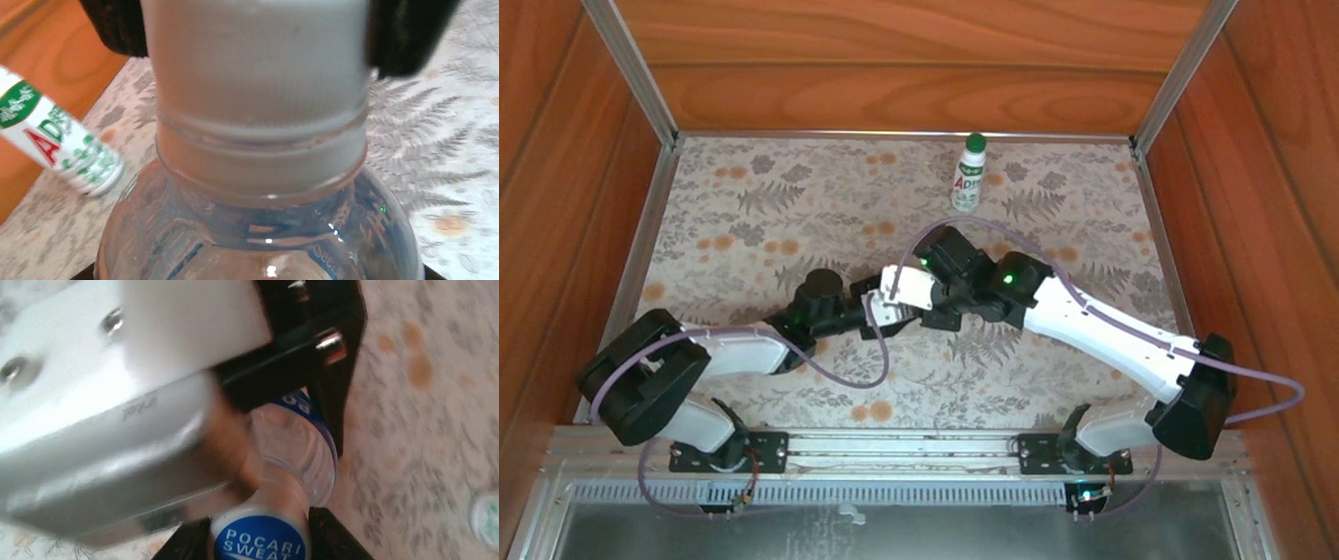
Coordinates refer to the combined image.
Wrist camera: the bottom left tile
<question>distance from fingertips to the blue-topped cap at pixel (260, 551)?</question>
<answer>1.6 centimeters</answer>
